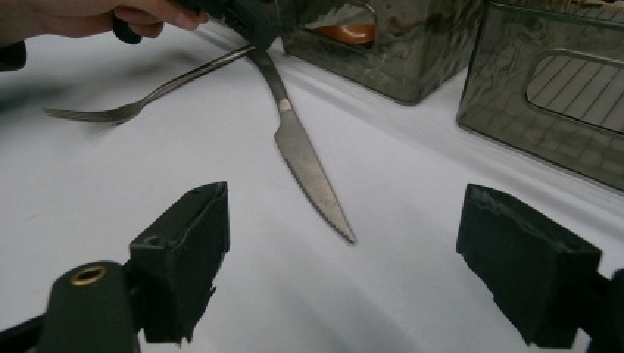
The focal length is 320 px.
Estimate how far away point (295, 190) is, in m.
0.187
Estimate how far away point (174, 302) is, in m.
0.067
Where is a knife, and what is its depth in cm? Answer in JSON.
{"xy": [295, 147], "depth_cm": 21.2}
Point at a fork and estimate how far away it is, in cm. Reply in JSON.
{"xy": [119, 113], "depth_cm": 25.7}
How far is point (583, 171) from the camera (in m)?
0.170
